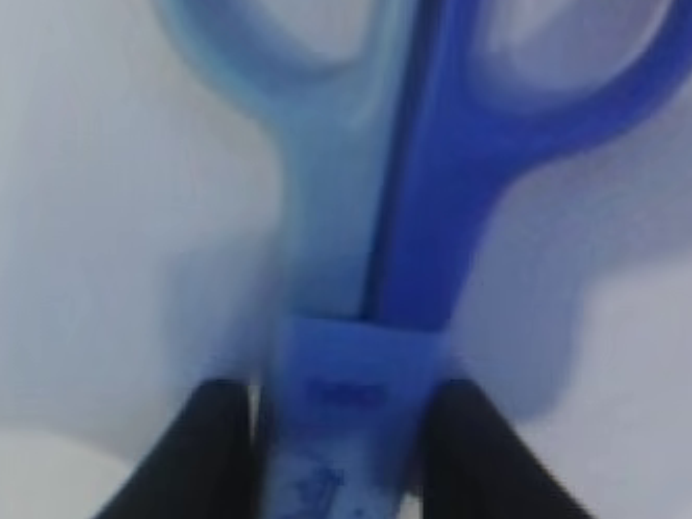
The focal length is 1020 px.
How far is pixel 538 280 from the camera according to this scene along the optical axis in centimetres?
11.3

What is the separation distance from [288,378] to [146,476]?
0.061ft

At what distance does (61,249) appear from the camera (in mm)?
109

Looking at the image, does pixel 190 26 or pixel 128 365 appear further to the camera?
pixel 128 365

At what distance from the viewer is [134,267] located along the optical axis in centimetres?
11.0

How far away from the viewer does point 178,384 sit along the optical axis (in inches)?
4.61

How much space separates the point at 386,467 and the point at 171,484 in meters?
0.027

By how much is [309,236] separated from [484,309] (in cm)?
2.3

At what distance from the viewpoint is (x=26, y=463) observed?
12.2 cm

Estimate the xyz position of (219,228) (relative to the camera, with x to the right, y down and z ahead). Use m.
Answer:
(-0.013, -0.003, 0.108)

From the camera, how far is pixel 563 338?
0.116m

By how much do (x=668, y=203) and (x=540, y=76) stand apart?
2.0cm

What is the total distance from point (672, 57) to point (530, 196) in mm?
20

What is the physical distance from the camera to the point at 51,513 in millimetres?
125

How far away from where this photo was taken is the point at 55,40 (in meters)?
0.098

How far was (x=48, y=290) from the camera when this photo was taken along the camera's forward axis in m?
0.111

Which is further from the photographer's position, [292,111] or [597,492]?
[597,492]

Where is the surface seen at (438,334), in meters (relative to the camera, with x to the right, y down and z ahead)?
(0.010, 0.008, 0.108)

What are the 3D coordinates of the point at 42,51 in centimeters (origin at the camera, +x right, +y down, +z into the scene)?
(-3.0, -2.0, 9.9)

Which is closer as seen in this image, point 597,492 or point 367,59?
point 367,59

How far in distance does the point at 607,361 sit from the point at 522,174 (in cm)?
2.8
